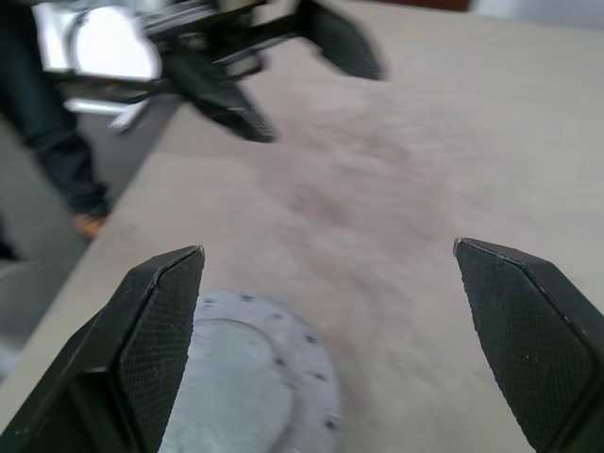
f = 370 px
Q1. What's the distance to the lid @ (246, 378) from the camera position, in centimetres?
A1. Around 16.1 cm.

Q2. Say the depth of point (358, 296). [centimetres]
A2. Around 20.6 cm.

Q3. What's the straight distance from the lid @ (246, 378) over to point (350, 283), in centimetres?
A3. Around 8.0 cm.

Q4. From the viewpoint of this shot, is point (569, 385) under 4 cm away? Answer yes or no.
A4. No.

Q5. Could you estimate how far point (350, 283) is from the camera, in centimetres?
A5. Around 21.2 cm.

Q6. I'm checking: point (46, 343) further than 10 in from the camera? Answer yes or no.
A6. No.

